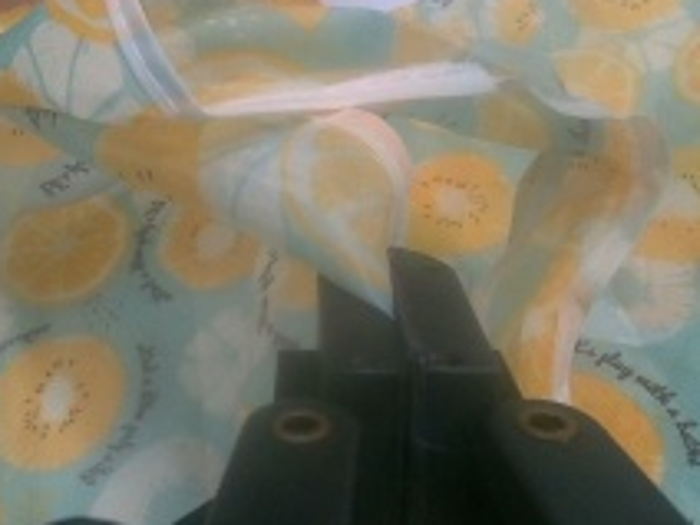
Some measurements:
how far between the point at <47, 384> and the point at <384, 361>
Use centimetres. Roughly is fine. 14 centimetres
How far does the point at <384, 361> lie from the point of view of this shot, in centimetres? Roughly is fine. 8 centimetres
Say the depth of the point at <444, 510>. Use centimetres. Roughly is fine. 8 centimetres
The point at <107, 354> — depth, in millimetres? 193 millimetres
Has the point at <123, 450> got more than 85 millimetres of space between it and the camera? yes
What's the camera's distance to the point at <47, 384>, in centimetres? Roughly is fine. 19 centimetres
